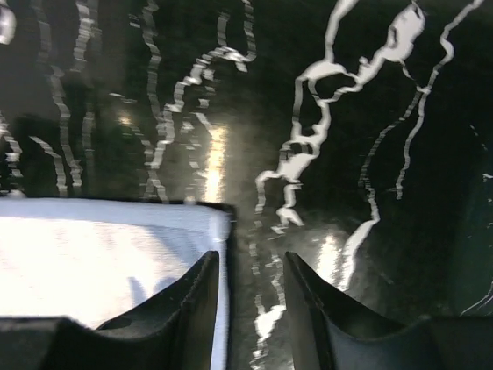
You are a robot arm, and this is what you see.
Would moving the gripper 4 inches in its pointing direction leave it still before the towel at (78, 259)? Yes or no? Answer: no
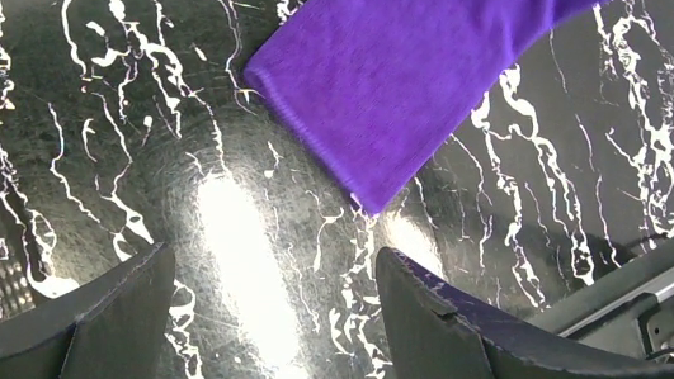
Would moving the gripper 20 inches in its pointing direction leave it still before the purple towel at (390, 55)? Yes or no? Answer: no
